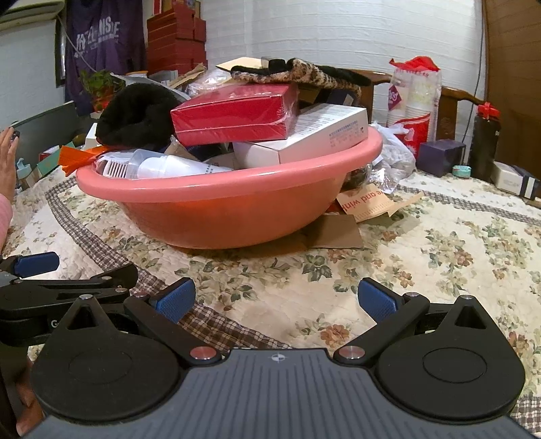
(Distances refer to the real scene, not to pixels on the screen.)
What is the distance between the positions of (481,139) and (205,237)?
0.572 metres

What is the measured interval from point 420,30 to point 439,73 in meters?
1.009

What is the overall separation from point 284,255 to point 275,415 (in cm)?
19.3

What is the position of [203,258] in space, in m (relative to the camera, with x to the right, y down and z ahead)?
(-0.071, 0.037, 0.228)

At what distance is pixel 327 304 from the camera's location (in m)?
0.179

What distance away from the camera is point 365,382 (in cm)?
4.5

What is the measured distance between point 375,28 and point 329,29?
10.03 inches

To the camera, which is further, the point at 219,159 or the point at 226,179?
the point at 219,159

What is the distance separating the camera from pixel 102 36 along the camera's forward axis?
1.048 metres

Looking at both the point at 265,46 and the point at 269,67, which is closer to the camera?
the point at 269,67

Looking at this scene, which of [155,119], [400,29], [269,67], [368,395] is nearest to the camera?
[368,395]

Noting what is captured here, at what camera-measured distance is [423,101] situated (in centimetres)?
42.0

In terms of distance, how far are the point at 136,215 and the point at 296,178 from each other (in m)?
0.133

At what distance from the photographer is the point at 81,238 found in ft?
0.860

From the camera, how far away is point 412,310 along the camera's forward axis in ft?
0.246

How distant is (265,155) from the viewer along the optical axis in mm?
169

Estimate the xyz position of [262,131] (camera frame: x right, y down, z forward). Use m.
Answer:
(-0.011, -0.059, 0.163)

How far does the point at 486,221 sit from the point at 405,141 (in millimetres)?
268

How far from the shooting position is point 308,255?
0.227 m

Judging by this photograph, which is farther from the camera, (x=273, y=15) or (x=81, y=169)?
(x=273, y=15)

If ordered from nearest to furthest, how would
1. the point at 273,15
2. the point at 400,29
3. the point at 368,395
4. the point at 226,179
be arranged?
the point at 368,395, the point at 226,179, the point at 400,29, the point at 273,15

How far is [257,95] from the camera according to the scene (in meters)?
0.152

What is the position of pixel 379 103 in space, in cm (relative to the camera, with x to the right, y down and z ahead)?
(54.5, -62.5, 119.6)
